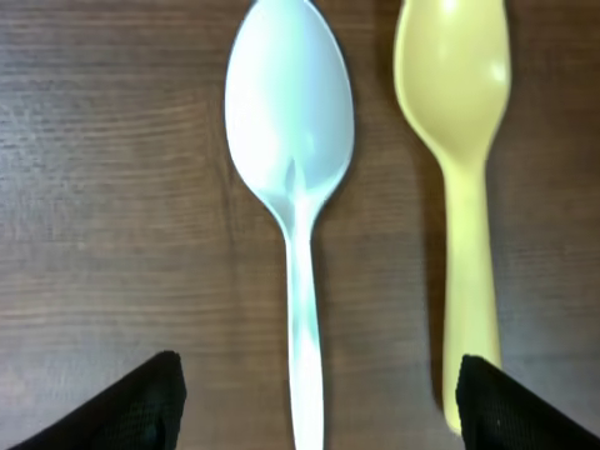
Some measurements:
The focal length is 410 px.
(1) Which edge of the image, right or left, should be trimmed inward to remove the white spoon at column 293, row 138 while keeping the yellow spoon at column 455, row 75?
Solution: left
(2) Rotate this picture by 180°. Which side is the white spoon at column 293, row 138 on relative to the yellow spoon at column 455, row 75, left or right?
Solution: right
